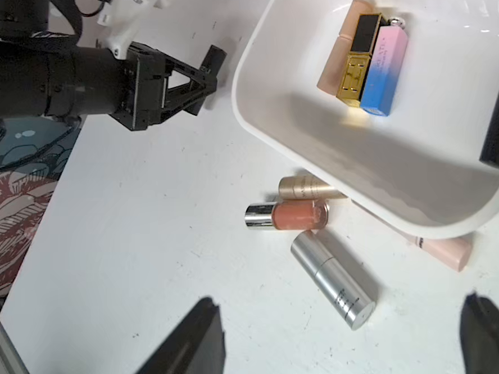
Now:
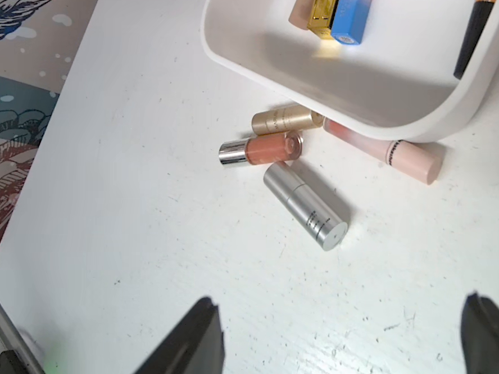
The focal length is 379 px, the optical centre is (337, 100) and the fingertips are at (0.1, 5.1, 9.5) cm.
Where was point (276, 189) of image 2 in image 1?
[304, 260]
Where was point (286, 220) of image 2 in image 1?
[312, 290]
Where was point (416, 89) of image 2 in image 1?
[444, 170]
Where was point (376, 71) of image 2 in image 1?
[404, 146]
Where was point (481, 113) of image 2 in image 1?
out of view
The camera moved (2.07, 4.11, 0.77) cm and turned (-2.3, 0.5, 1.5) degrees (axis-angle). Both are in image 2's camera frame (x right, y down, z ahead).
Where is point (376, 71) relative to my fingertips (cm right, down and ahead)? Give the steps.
Match in image 1: (404, 146)
Lens distortion: small, but non-square pixels can throw off triangulation
Depth by eye ≈ 29.3 cm
Right of the camera = (x − centre x) × depth ÷ focal length = (376 − 337) × 29.3 ÷ 379 = 3.0 cm
Down from the camera = (y − centre y) × depth ÷ focal length = (71 − 100) × 29.3 ÷ 379 = -2.2 cm
From the fingertips = (right, down, depth) − fingertips = (3.0, -2.2, 29.3) − (0.1, 5.1, 9.5) = (2.9, -7.3, 19.8) cm
Is that point where the fingertips would close? no
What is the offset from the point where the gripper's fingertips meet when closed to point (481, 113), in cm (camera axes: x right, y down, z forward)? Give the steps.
Match in image 1: out of view, so can't triangulate
Depth by eye ≈ 24.3 cm
Right of the camera = (x − centre x) × depth ÷ focal length = (481 − 337) × 24.3 ÷ 379 = 9.2 cm
Down from the camera = (y − centre y) × depth ÷ focal length = (113 − 100) × 24.3 ÷ 379 = 0.8 cm
From the fingertips = (right, down, depth) − fingertips = (9.2, 0.8, 24.3) − (0.1, 5.1, 9.5) = (9.1, -4.3, 14.8) cm
Is that point where the fingertips would close? no
